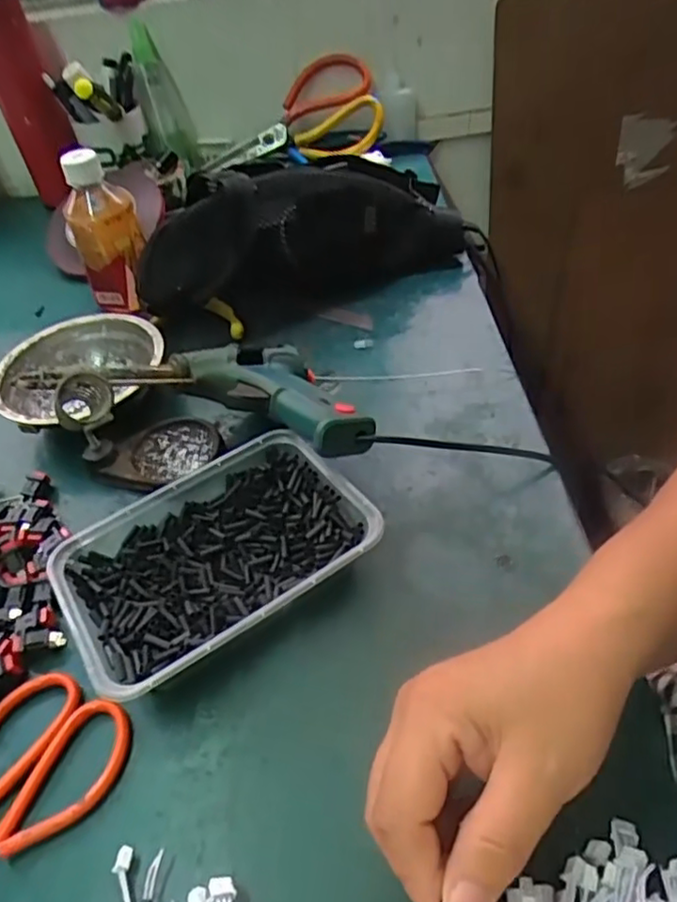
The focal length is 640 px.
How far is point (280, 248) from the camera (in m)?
0.510
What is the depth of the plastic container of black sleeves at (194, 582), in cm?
36.2
